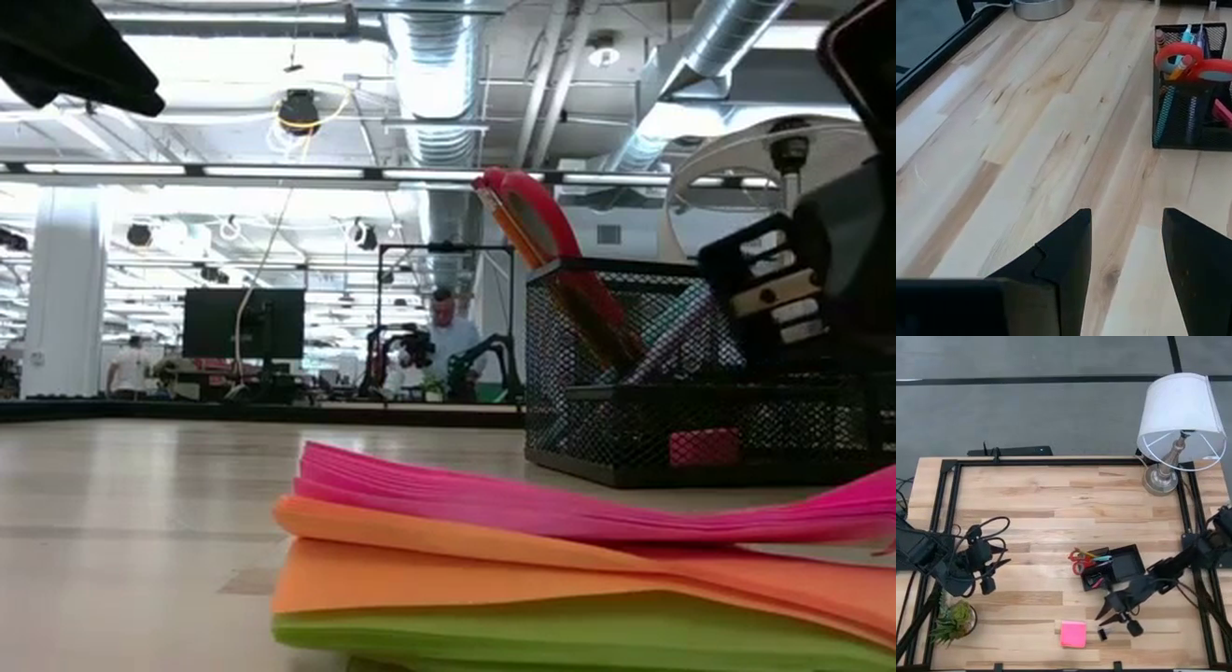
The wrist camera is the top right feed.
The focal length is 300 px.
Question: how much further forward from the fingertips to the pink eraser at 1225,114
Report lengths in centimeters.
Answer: 25.8 cm

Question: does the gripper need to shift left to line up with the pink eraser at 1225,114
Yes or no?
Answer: No

